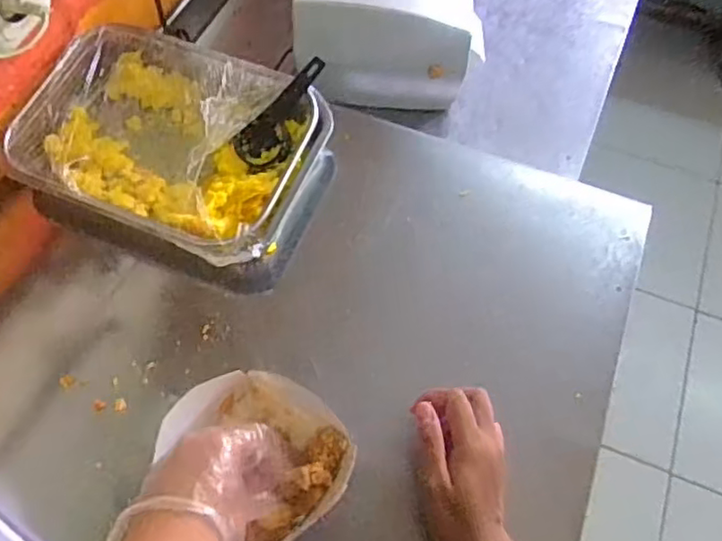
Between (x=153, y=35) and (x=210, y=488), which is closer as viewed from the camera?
(x=210, y=488)

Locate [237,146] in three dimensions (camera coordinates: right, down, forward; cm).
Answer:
(-13.4, -13.6, 69.5)

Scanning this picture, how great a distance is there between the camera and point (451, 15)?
0.80 metres

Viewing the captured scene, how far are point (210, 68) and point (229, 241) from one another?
213 millimetres

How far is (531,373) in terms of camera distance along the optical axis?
608 millimetres

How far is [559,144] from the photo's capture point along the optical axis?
836 mm

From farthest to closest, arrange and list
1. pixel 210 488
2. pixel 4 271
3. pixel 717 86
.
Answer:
pixel 717 86 > pixel 4 271 > pixel 210 488

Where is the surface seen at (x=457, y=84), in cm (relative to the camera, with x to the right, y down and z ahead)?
(12.4, -24.0, 81.1)

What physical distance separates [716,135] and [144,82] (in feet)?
5.85

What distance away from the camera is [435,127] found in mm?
858

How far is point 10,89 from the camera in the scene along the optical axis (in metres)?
0.66

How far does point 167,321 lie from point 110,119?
0.38 meters

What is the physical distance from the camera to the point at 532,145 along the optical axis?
846 mm

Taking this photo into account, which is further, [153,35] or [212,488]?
[153,35]

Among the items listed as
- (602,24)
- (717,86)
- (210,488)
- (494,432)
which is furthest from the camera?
(717,86)

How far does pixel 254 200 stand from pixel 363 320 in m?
0.17

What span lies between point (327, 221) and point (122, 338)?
0.43 m

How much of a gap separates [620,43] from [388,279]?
0.56 meters

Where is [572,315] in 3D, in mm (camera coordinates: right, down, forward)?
(207, 43, 629)

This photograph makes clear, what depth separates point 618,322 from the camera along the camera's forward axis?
63.3cm

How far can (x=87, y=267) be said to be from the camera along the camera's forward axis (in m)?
0.85

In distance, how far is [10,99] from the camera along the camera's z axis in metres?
0.66

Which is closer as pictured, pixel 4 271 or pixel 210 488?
pixel 210 488
